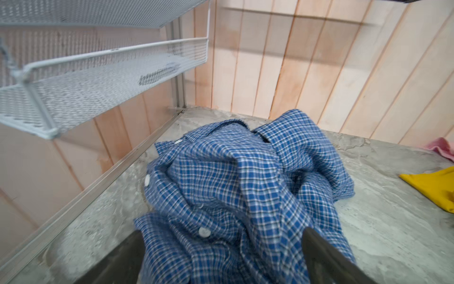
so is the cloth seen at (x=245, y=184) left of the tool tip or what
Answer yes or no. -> no
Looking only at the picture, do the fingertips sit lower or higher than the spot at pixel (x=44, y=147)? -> lower
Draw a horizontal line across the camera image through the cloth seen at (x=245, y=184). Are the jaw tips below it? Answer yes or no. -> yes
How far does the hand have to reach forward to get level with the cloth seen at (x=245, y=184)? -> approx. 0.028 m
